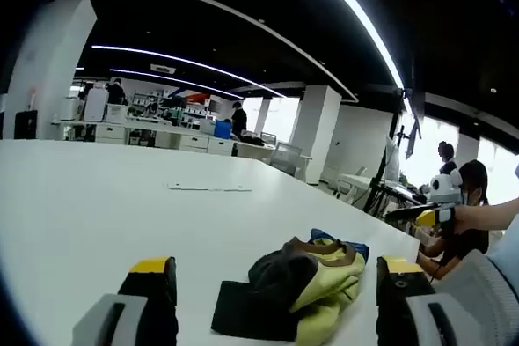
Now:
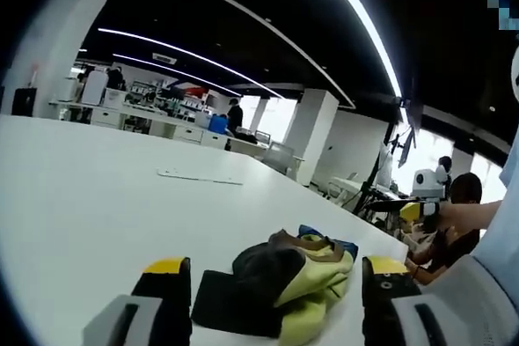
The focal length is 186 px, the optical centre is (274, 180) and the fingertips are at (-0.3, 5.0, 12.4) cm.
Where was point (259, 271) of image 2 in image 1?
[274, 278]
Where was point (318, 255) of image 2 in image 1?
[331, 260]
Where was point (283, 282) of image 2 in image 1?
[298, 288]
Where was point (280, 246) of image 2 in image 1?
[293, 254]
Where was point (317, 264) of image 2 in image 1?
[329, 269]
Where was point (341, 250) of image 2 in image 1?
[353, 252]
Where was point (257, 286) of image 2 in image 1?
[273, 293]
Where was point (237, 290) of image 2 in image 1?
[254, 298]
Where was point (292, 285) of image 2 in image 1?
[307, 291]
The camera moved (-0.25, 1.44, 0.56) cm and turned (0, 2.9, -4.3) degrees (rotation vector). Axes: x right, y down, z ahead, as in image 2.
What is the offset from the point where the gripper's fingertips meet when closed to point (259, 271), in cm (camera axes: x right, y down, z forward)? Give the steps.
Same point in image 1: (274, 278)
Lens distortion: small
Corrected for the turn = (274, 278) rotated by (0, -2.9, 4.3) degrees = (257, 278)
Shift in y = 278 − 271 = 7 px, too small to triangulate
Depth by eye ≈ 18.8 cm
Right of the camera ≈ -1.7 cm
Down from the camera ≈ 10.0 cm
From the fingertips = (right, down, depth) − fingertips = (-1.7, 10.0, 18.8) − (-0.3, 5.0, 12.4) = (-1.4, 5.0, 6.4) cm
Is that point where the fingertips would close? no
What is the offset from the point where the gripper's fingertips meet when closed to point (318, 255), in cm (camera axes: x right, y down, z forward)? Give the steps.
Same point in image 1: (331, 260)
Lens distortion: small
Corrected for the turn = (331, 260) rotated by (0, -2.9, 4.3) degrees = (315, 263)
Shift in y = 263 − 255 = 8 px, too small to triangulate
Depth by eye ≈ 24.9 cm
Right of the camera ≈ 6.4 cm
Down from the camera ≈ 10.9 cm
From the fingertips = (right, down, depth) − fingertips = (6.4, 10.9, 24.9) − (-0.3, 5.0, 12.4) = (6.7, 5.9, 12.5) cm
Is that point where the fingertips would close? no
